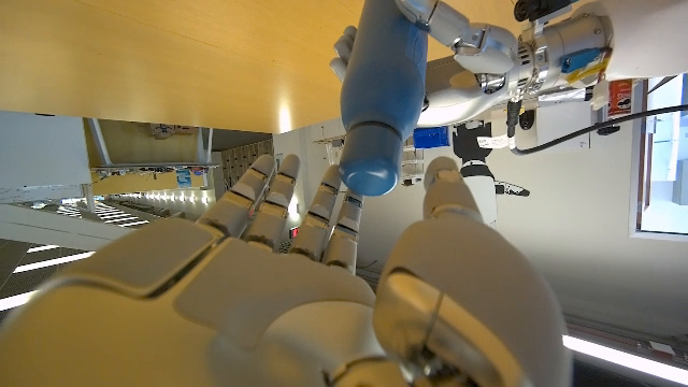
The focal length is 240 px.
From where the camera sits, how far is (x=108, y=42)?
2.197ft

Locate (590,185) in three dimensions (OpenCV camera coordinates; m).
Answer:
(3.692, -0.191, 3.504)

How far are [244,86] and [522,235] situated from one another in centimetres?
480.9

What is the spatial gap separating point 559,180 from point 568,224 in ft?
2.17

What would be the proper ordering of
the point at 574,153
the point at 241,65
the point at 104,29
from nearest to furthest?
the point at 104,29 < the point at 241,65 < the point at 574,153

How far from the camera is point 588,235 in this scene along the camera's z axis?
3.64 metres

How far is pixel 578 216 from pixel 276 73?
4.81 m

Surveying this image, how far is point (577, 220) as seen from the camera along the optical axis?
3.68 meters

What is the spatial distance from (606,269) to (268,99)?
5195 mm

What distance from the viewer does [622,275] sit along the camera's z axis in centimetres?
350.7

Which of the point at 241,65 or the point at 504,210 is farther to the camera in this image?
the point at 504,210

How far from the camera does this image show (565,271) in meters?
3.87

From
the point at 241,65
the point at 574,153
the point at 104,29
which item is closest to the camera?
the point at 104,29

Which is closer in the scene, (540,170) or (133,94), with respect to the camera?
(133,94)

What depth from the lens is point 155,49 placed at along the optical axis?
0.72 meters

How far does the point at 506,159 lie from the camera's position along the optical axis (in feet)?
13.42

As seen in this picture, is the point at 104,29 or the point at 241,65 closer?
the point at 104,29

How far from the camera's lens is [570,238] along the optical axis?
3.77 m

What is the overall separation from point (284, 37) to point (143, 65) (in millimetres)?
515

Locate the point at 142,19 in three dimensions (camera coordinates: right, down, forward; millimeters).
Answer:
(-483, -407, 585)

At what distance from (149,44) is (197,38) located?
14.3 cm

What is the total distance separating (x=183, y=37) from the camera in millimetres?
672

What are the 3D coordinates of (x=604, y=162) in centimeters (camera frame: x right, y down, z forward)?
(373.4, -47.7, 335.8)
